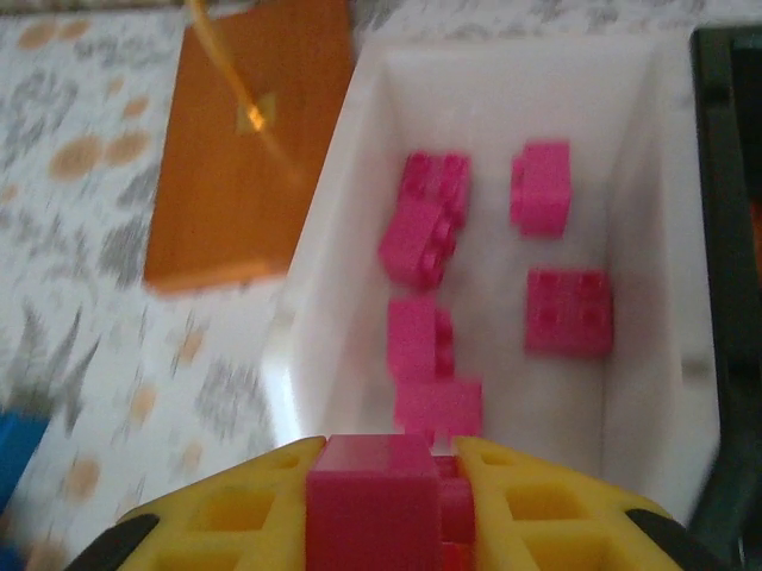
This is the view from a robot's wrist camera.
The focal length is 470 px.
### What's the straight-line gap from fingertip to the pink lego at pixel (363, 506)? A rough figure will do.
Approximately 0.03m.

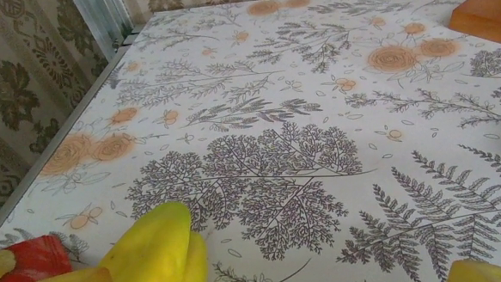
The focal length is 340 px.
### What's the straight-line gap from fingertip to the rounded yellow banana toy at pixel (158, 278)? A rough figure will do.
Approximately 0.06m.

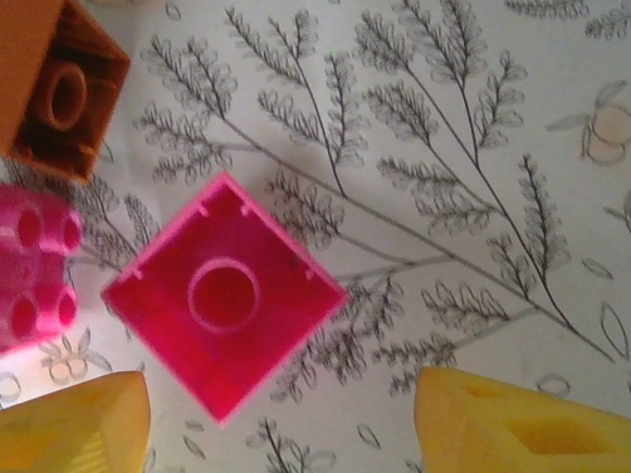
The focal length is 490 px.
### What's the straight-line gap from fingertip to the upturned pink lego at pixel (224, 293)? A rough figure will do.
Approximately 0.02m.

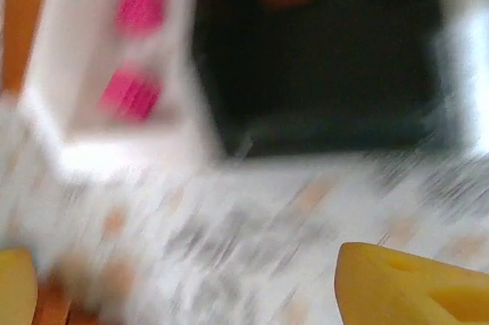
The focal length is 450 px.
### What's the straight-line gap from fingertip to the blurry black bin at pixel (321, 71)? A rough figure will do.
Approximately 0.20m.

